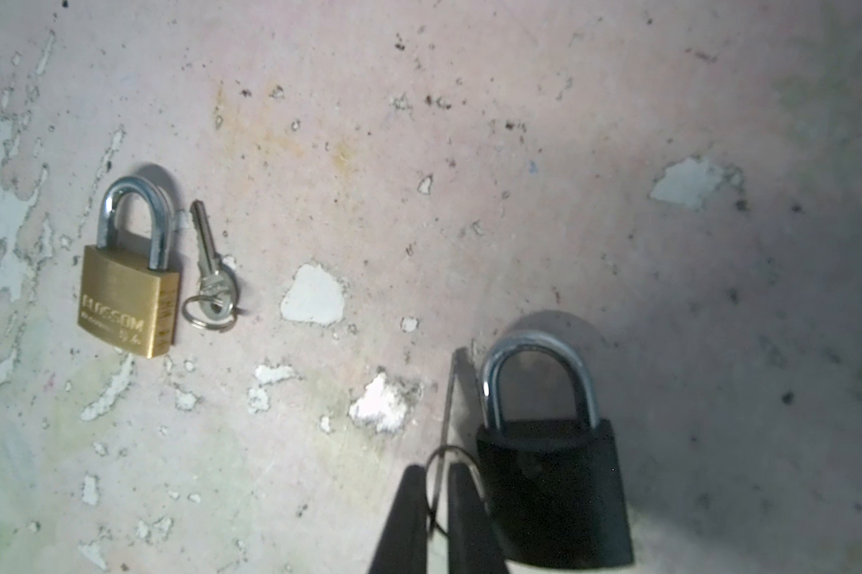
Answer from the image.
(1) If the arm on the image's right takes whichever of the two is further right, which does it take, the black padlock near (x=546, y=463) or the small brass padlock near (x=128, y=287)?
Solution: the black padlock
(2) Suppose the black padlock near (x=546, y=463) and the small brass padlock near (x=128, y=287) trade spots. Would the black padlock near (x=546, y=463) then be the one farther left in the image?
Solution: yes
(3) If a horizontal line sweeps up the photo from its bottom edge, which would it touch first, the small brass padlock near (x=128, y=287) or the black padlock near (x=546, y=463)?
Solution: the black padlock
